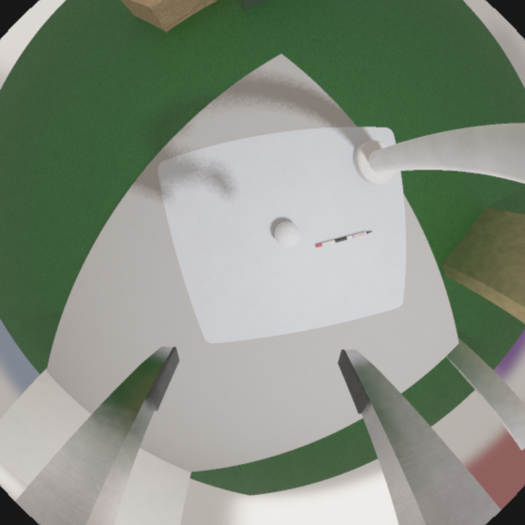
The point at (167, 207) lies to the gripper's left.
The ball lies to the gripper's right.
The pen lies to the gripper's right.
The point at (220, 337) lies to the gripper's left.
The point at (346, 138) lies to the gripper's right.
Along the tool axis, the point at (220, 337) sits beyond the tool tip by 31.7 cm.
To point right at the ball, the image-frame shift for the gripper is up.
